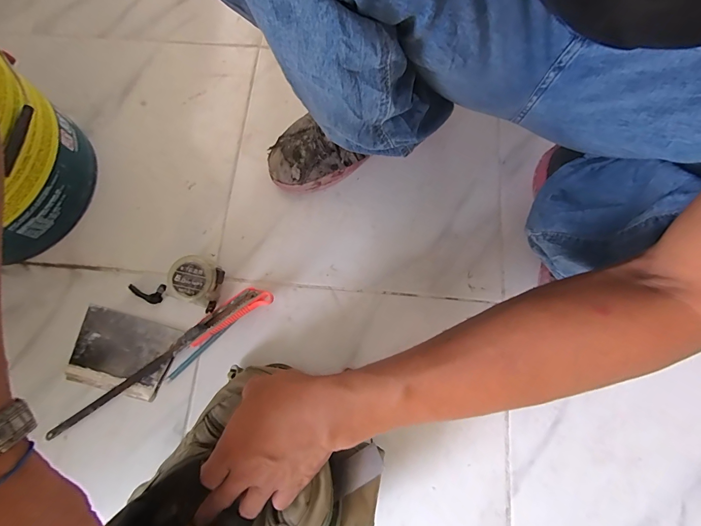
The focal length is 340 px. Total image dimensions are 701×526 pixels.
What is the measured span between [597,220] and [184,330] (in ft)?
1.648

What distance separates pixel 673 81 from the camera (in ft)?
0.788

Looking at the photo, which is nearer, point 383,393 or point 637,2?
point 637,2

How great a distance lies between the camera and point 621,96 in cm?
27.7

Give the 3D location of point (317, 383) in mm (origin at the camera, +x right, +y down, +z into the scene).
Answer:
(-25, 92, 261)

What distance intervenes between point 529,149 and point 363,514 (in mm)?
519

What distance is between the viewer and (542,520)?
15.37 inches

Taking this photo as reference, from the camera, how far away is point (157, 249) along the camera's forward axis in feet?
1.613

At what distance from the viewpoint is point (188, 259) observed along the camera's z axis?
0.446 m

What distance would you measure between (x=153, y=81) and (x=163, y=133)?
0.095m

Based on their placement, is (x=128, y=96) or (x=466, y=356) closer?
(x=466, y=356)

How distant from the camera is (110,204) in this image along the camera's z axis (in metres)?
0.510

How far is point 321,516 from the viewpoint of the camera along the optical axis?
30.0cm

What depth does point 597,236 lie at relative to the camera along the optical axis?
33.7cm

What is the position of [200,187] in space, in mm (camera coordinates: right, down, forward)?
(-225, -114, 513)

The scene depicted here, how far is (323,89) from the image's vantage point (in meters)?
0.247

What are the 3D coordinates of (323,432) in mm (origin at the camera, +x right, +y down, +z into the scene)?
(-20, 125, 252)

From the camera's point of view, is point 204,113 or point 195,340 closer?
point 195,340

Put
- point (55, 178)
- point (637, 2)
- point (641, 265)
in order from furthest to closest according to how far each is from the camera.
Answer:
point (55, 178) > point (641, 265) > point (637, 2)

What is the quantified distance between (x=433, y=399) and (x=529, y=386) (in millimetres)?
62

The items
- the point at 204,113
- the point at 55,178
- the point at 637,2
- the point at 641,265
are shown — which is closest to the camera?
the point at 637,2

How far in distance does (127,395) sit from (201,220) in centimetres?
24.9

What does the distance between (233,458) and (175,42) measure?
0.638 m
